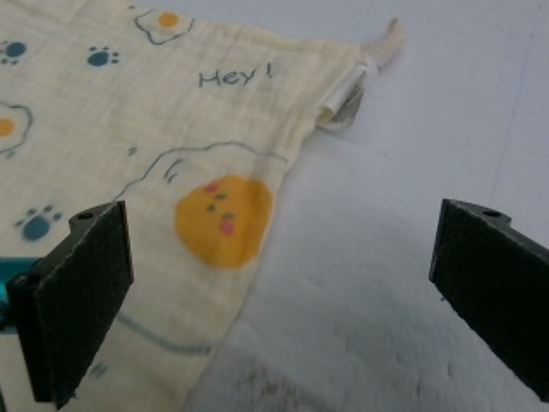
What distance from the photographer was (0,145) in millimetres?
142

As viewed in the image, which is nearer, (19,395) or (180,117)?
(19,395)

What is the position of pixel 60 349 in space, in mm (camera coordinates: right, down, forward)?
(-38, 25, 63)

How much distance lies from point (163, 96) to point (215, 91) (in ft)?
0.073

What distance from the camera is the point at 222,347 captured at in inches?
4.21

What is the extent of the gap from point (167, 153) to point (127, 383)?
0.081 meters

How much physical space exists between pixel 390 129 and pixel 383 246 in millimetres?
49

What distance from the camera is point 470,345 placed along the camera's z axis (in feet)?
0.358

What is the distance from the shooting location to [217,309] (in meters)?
0.112

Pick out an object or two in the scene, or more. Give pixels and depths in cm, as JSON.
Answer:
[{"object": "cloth", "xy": [91, 129], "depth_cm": 14.7}, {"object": "small sewn tag", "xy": [345, 95], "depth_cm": 15.6}]

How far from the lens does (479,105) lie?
0.154m

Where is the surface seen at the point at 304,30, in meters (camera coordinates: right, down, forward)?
(0.014, -0.083, 0.176)

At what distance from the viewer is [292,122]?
0.488 feet

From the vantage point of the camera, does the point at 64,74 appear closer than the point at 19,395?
No

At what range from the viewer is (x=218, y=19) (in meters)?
0.181

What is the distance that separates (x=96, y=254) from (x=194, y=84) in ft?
0.335

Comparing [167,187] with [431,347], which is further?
[167,187]

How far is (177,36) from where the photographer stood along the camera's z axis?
17.5 centimetres
